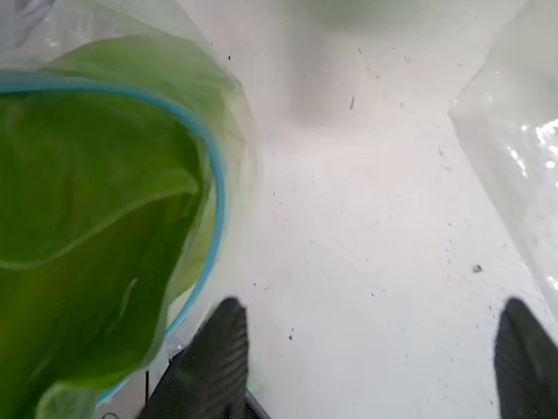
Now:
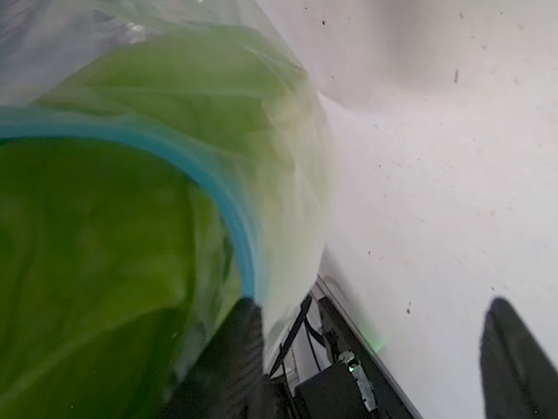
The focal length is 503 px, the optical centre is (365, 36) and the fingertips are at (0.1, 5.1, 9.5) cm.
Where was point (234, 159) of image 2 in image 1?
[212, 120]
